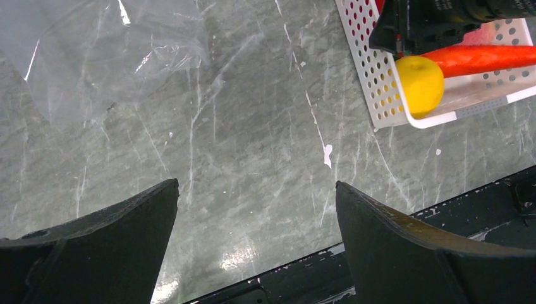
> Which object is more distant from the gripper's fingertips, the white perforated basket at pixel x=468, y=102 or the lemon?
white perforated basket
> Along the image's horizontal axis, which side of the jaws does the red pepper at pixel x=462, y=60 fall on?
right
